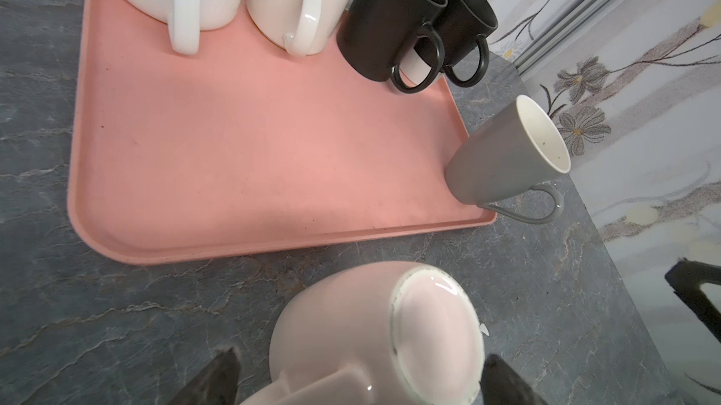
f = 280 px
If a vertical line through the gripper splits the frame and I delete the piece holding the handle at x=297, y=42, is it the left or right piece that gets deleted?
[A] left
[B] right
A
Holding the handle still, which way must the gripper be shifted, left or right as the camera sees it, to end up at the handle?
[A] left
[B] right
A
